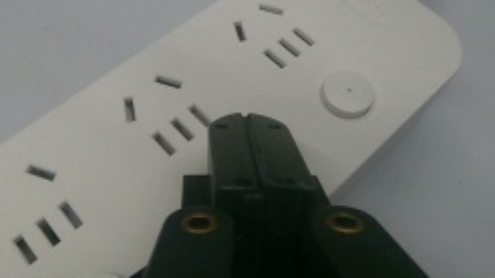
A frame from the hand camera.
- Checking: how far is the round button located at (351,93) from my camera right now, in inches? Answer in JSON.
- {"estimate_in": 4.8}
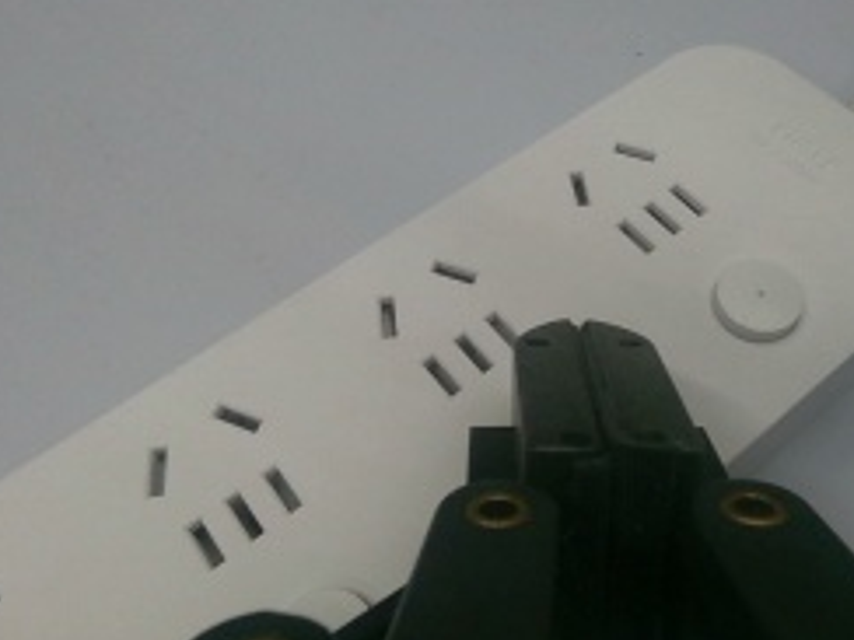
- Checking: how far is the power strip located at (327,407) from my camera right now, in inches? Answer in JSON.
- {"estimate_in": 4.6}
